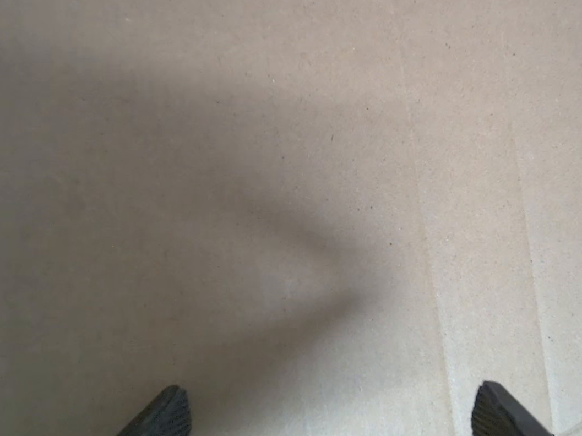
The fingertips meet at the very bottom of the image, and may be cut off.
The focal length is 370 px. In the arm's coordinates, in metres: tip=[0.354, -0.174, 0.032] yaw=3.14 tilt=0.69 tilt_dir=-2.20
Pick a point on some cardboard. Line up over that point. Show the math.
Cardboard: at (319, 156)
Where the gripper would land: (296, 382)
Gap right in the image ≈ 0.006 m
Gap up in the image ≈ 0.066 m
Image right, in the arm's axes = (cos(yaw), sin(yaw)) = (cos(3.14), sin(3.14)) = (-1.000, 0.002)
Image up, in the arm's axes = (-sin(yaw), cos(yaw)) = (-0.002, -1.000)
Move = gap right × image right + gap up × image up = 0.006 × (-1.000, 0.002) + 0.066 × (-0.002, -1.000) = (-0.006, -0.066) m
Goal = tip + move = (0.354, -0.174) + (-0.006, -0.066) = (0.348, -0.240) m
Distance to move = √((-0.006)² + (-0.066)²) = 0.066 m
Lined up before the move (within 0.02 m)? 0.066 ≥ 0.02, so no
